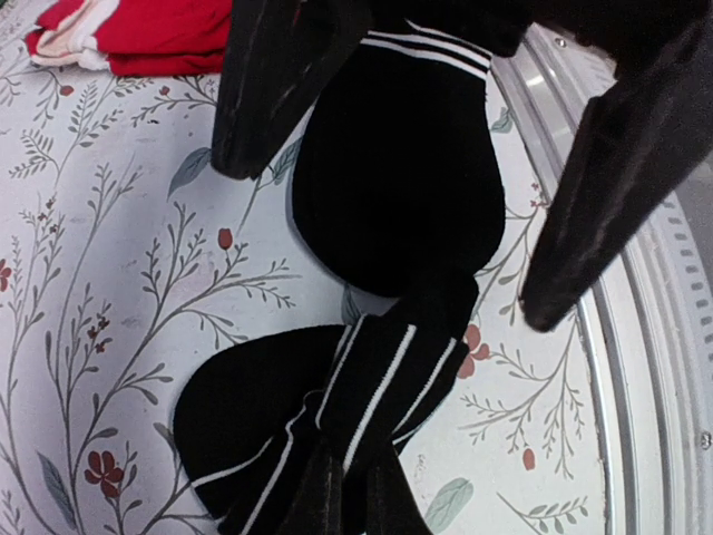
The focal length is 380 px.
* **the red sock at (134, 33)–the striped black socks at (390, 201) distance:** 15.6 centimeters
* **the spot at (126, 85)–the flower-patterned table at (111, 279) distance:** 10.1 centimeters
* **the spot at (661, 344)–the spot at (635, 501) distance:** 7.7 centimeters
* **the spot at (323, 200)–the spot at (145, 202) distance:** 6.9 centimeters
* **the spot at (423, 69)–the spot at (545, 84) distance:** 9.8 centimeters
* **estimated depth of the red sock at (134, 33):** 14.7 centimeters
